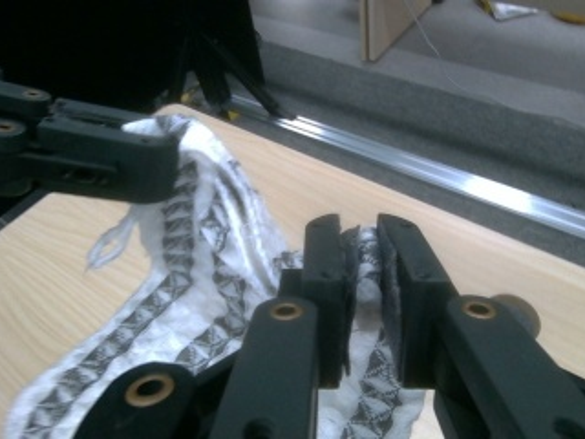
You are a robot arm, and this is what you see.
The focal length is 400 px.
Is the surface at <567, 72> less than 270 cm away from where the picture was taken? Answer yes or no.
Yes
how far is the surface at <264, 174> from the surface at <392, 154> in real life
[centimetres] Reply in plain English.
It's about 90.6 cm.
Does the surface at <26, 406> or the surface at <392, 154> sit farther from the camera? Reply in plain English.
The more distant is the surface at <392, 154>.
